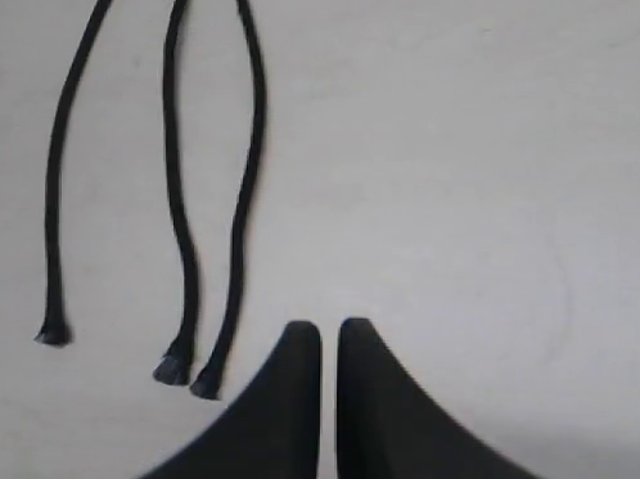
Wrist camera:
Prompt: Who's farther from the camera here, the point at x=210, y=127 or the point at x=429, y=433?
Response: The point at x=210, y=127

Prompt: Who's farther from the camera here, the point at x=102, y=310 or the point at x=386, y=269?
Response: The point at x=102, y=310

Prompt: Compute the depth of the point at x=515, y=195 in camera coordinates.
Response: 30.1 cm

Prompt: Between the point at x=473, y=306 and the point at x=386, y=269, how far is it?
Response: 4.5 cm

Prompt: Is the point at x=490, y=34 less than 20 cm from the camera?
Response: No

